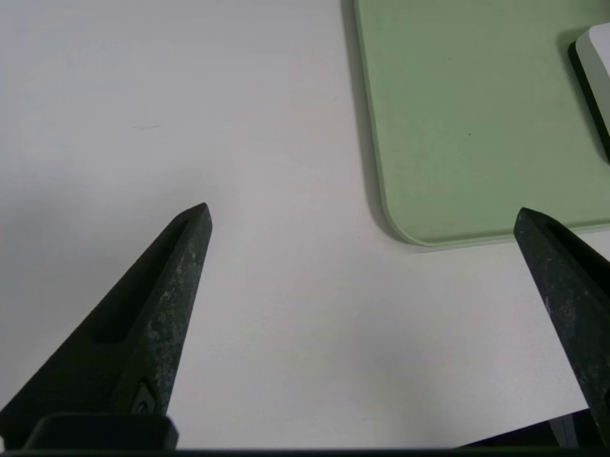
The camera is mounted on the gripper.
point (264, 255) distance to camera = 11 inches
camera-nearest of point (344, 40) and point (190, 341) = point (190, 341)
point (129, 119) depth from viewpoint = 10 inches
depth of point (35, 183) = 10 inches
